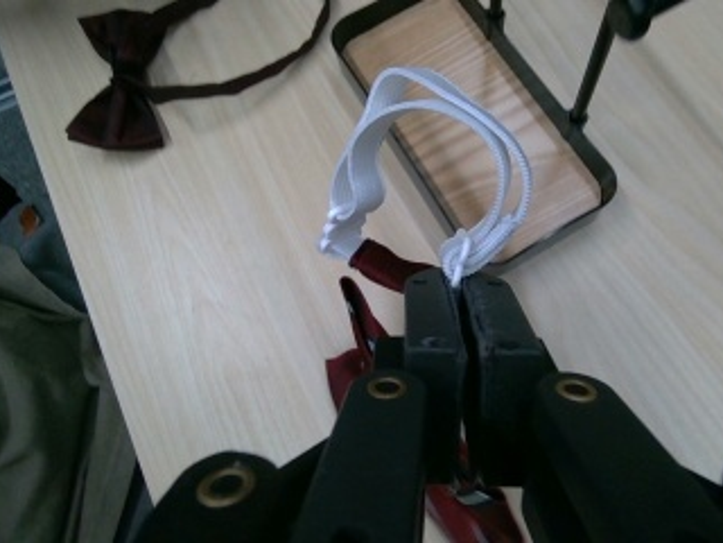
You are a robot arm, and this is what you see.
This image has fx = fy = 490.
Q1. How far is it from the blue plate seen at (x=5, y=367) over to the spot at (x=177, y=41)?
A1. Not visible

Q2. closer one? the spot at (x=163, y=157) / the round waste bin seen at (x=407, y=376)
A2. Round waste bin not found

Q3. Point to a wood-lined tray, then give the depth in millimetres.
A3. (x=606, y=170), 276 mm

